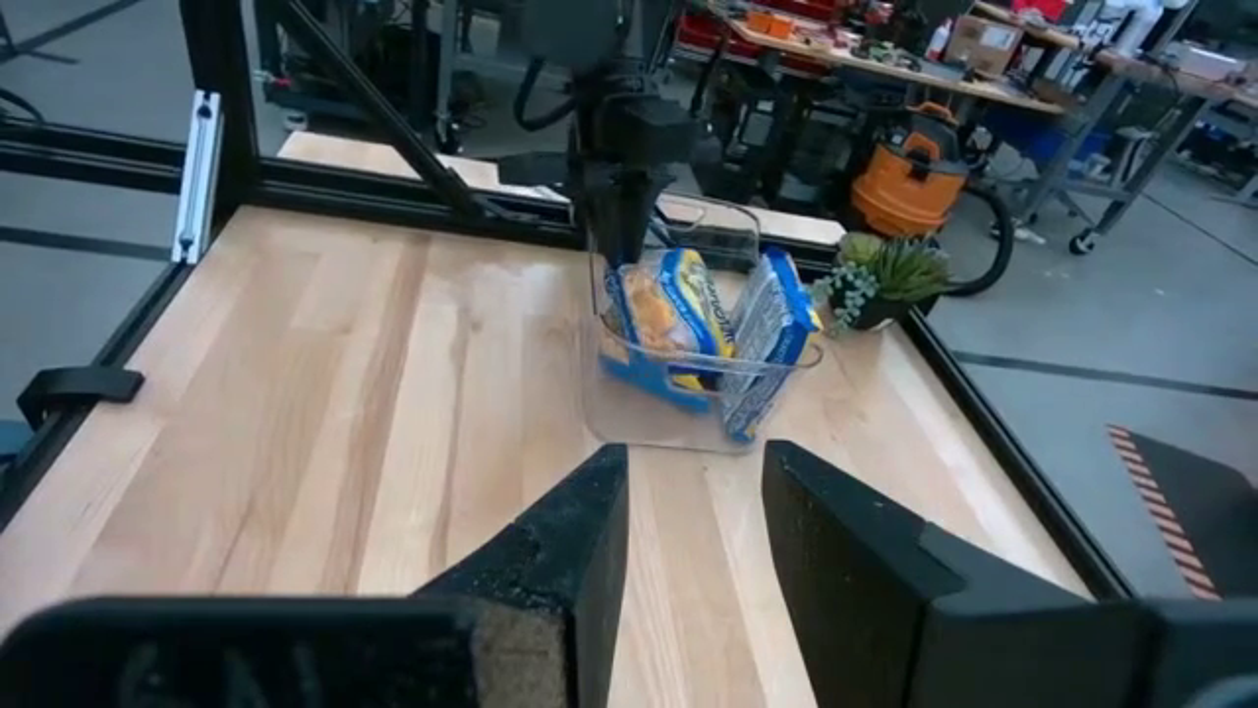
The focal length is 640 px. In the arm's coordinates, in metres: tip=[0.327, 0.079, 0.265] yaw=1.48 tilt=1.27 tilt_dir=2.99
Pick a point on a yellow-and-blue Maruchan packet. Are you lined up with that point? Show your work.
Yellow-and-blue Maruchan packet: pixel (775, 317)
Spot straight below the gripper: below the image
Error right in the image ≈ 0.127 m
Error up in the image ≈ 0.307 m
Image right, in the arm's axes = (cos(yaw), sin(yaw)) = (cos(1.48), sin(1.48)) = (0.091, 0.996)
Image up, in the arm's axes = (-sin(yaw), cos(yaw)) = (-0.996, 0.091)
Move = error right × image right + error up × image up = 0.127 × (0.091, 0.996) + 0.307 × (-0.996, 0.091) = (-0.294, 0.154) m
Target = tip + move = (0.327, 0.079) + (-0.294, 0.154) = (0.033, 0.233) m
Length of the move = √((-0.294)² + 0.154²) = 0.332 m
Lined up (within 0.02 m)? 0.332 ≥ 0.02, so no
